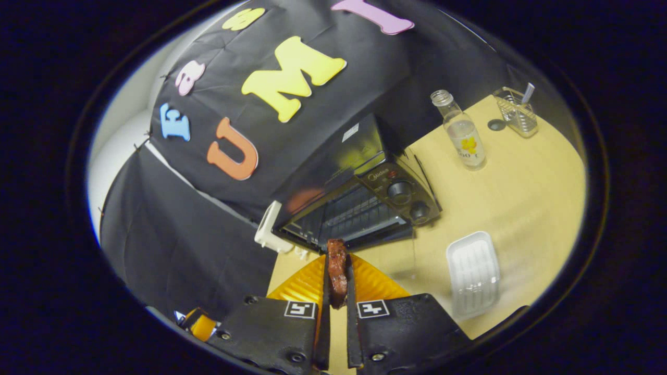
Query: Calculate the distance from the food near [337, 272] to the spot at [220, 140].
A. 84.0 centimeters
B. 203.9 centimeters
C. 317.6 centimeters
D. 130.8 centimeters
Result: A.
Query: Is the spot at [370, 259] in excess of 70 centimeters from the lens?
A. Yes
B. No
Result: B.
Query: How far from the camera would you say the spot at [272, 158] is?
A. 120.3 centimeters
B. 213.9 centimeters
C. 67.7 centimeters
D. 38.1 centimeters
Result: C.
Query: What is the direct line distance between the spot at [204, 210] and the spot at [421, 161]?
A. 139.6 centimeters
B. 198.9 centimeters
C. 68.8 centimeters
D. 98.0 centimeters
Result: D.
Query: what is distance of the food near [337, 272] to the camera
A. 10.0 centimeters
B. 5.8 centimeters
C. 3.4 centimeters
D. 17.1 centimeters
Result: A.
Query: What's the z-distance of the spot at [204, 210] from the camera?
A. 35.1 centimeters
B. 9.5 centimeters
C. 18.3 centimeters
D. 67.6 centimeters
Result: D.
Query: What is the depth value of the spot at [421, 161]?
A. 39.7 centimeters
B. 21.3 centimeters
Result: A.
